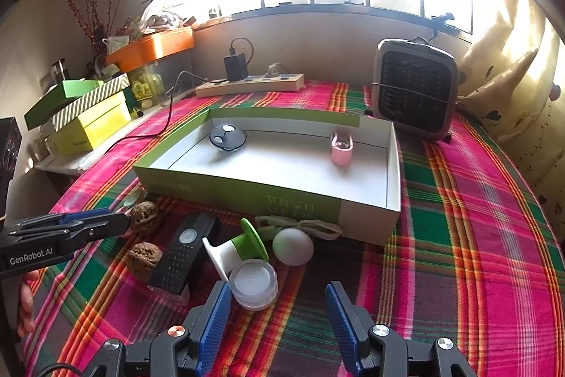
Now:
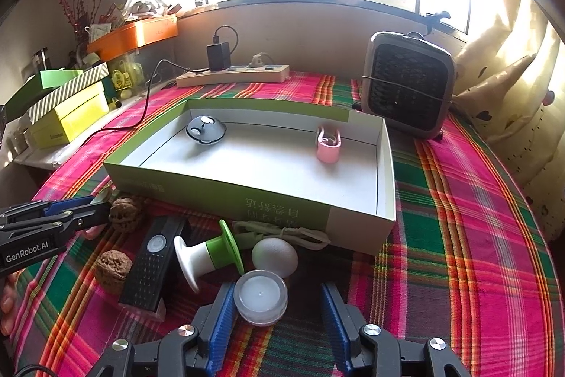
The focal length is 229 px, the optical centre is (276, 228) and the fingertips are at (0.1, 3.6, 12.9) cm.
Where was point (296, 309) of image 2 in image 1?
[310, 293]
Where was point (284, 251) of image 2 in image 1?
[301, 240]
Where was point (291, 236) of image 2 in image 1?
[308, 227]
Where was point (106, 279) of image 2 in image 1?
[138, 267]
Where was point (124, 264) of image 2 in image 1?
[156, 254]
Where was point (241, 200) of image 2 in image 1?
[262, 197]
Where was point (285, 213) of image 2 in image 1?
[301, 207]
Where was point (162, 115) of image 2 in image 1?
[186, 124]
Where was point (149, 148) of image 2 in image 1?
[175, 154]
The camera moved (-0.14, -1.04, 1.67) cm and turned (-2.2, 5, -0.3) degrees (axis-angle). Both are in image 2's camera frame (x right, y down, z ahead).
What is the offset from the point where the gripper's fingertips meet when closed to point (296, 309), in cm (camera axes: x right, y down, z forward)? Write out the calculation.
In image 1: (310, 293)
Lens distortion: small
Corrected for the turn = (310, 293) rotated by (2.2, -5, 0.3) degrees = (289, 283)
Disparity in y = 283 − 309 = -26 px
Pixels from centre = 283 − 228 = 55 px
Depth = (focal length × move down − pixels from centre × move ahead) ÷ disparity = (229 × (-1.04) − 55 × 1.67) ÷ (-26) = (-238.16 − 91.85) ÷ (-26) = -330.01 ÷ (-26) = 12.7 cm
Right of the camera ≈ 1.2 cm
Down from the camera ≈ 4.7 cm
From the fingertips = (right, down, depth) − fingertips = (1.2, 4.7, 12.7) − (0.1, 3.6, 12.9) = (1.1, 1.1, -0.2) cm
Would the fingertips close on that exact spot? yes
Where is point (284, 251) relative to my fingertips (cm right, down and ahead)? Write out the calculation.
In image 1: (301, 240)
Lens distortion: small
Corrected for the turn = (301, 240) rotated by (2.2, -5, 0.3) degrees = (281, 231)
Disparity in y = 231 − 251 = -20 px
Pixels from centre = 231 − 228 = 3 px
Depth = (focal length × move down − pixels from centre × move ahead) ÷ disparity = (229 × (-1.04) − 3 × 1.67) ÷ (-20) = (-238.16 − 5.01) ÷ (-20) = -243.17 ÷ (-20) = 12.2 cm
Right of the camera = (x − centre x) × depth ÷ focal length = (284 − 276) × 12.2 ÷ 229 = 0.4 cm
Down from the camera = (y − centre y) × depth ÷ focal length = (251 − 228) × 12.2 ÷ 229 = 1.2 cm
From the fingertips = (right, down, depth) − fingertips = (0.4, 1.2, 12.2) − (0.1, 3.6, 12.9) = (0.3, -2.4, -0.7) cm
Would the fingertips close on that exact spot? no
